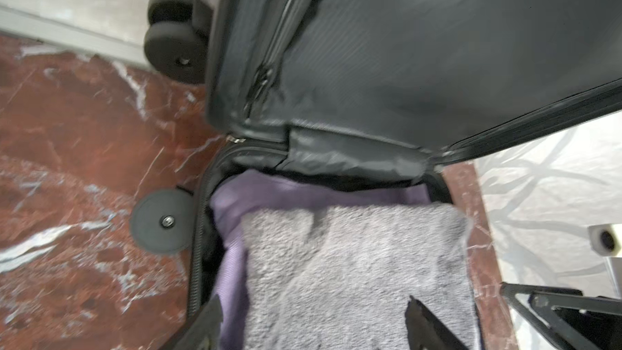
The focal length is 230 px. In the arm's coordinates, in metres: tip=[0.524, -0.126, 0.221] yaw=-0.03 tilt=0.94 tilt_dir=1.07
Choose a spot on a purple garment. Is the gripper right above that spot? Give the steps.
Purple garment: at (231, 261)
Spot straight below the gripper: (239, 293)
Offset right in the image: about -0.009 m
Offset up in the image: about 0.022 m
Image right, in the arm's axes = (cos(yaw), sin(yaw)) = (cos(-0.03), sin(-0.03)) = (1.000, -0.030)
Image up, in the arm's axes = (-sin(yaw), cos(yaw)) = (0.030, 1.000)
Move = offset right * image right + offset up * image up = -0.009 * (1.000, -0.030) + 0.022 * (0.030, 1.000) = (-0.008, 0.022) m
New position = tip + move = (0.524, -0.126) + (-0.008, 0.022) = (0.516, -0.104) m
Length of the move = sqrt((-0.008)^2 + 0.022^2) = 0.023 m
Lined up (within 0.02 m)? 0.023 >= 0.02, so no
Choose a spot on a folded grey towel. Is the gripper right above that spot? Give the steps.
Folded grey towel: at (348, 279)
Spot straight below the gripper: (239, 293)
Offset right in the image: about 0.107 m
Offset up in the image: about 0.007 m
Image right, in the arm's axes = (cos(yaw), sin(yaw)) = (cos(-0.03), sin(-0.03)) = (1.000, -0.030)
Image up, in the arm's axes = (-sin(yaw), cos(yaw)) = (0.030, 1.000)
Move = offset right * image right + offset up * image up = 0.107 * (1.000, -0.030) + 0.007 * (0.030, 1.000) = (0.107, 0.004) m
New position = tip + move = (0.524, -0.126) + (0.107, 0.004) = (0.631, -0.122) m
Length of the move = sqrt(0.107^2 + 0.004^2) = 0.107 m
Lined up (within 0.02 m)? 0.107 >= 0.02, so no
